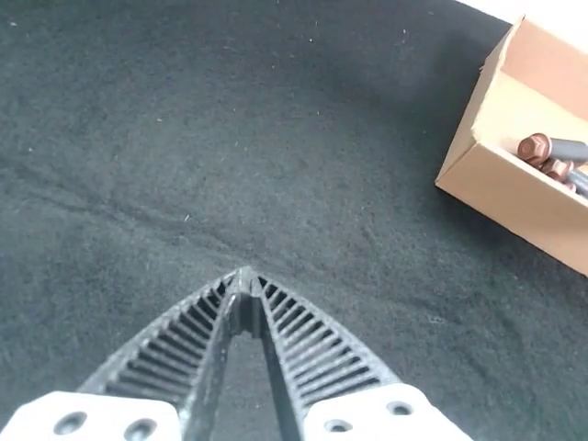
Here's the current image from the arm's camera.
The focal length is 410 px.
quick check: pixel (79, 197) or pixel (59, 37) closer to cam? Pixel (79, 197), by the look of it.
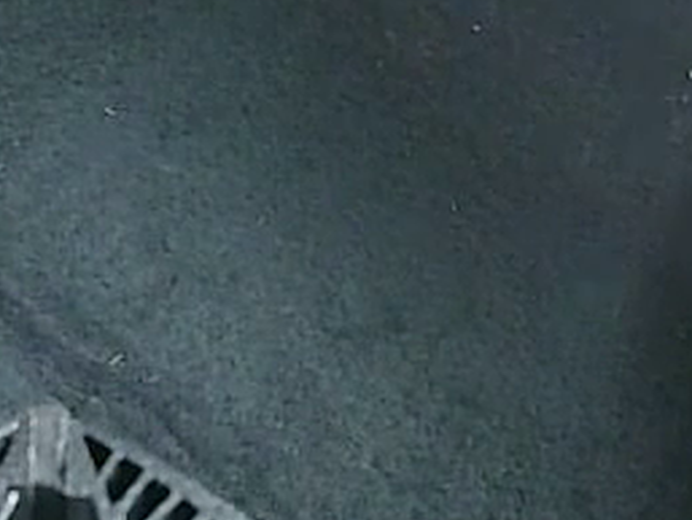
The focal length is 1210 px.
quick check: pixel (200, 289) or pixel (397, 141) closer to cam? Pixel (200, 289), by the look of it.
